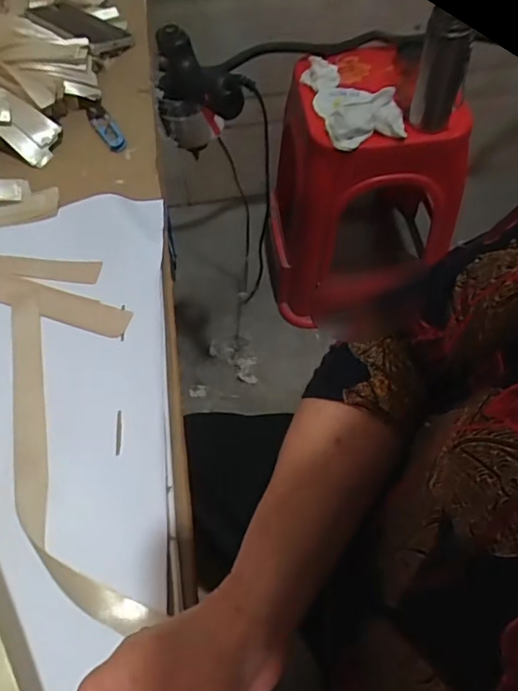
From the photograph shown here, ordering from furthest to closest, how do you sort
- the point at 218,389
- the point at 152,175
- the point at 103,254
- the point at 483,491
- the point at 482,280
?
the point at 218,389
the point at 152,175
the point at 103,254
the point at 482,280
the point at 483,491

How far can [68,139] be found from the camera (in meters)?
0.66

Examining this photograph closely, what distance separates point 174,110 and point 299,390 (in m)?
0.74

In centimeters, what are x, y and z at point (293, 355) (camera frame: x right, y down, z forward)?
(8.5, 2.4, 131.8)

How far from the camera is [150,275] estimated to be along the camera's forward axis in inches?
21.09

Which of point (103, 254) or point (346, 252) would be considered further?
point (346, 252)

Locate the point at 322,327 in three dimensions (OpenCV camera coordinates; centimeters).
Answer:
(15.9, -4.6, 135.0)

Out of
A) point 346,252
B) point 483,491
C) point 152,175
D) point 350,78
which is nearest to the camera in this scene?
point 483,491

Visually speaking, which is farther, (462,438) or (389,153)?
(389,153)

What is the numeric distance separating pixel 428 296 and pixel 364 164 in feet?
1.38

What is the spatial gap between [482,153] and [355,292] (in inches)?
29.80

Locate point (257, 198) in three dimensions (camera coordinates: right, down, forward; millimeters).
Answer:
(-3, -458, 1691)

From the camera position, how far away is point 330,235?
1.15m

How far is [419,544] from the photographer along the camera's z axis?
12.14 inches

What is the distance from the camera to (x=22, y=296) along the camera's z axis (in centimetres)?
52.7

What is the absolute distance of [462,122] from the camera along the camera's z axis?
3.293ft

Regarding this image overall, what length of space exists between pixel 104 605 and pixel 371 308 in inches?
42.44

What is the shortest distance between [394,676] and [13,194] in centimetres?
57.6

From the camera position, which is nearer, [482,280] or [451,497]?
[451,497]

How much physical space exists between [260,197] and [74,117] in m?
1.04

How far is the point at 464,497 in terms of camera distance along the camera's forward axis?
272 millimetres

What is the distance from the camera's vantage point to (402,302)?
1332 mm

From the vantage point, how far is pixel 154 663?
273 mm
